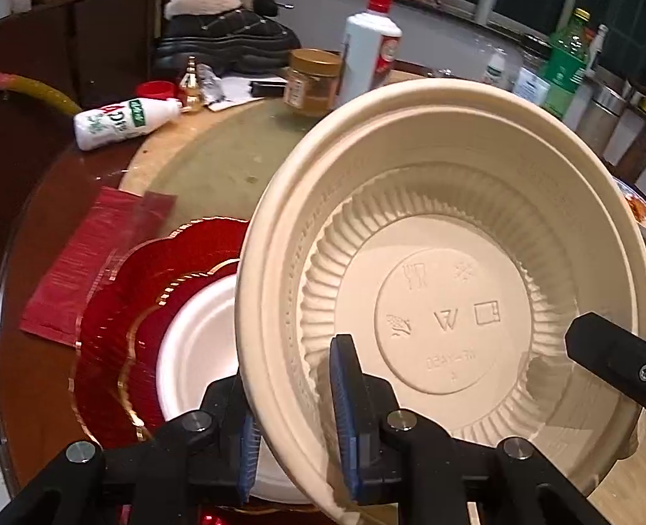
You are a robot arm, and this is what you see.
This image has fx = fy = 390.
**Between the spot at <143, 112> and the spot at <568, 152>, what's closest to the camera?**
The spot at <568, 152>

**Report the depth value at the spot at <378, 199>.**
About 0.140 m

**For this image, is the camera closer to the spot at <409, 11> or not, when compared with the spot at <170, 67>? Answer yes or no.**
No

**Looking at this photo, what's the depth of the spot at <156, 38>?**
About 1.317 m

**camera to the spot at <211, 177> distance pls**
About 0.410 m

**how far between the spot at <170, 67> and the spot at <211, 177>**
About 0.253 m

